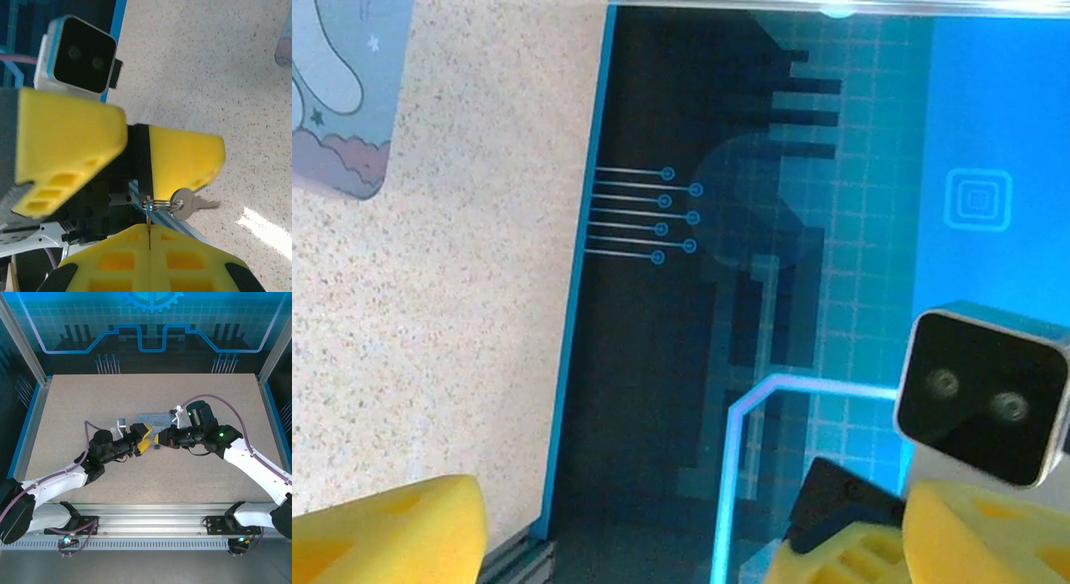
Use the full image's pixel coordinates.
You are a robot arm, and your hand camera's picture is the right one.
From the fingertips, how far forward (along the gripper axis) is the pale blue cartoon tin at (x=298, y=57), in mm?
Close to 127 mm.
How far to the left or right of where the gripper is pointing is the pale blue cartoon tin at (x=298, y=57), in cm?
That's 12.6 cm to the left.
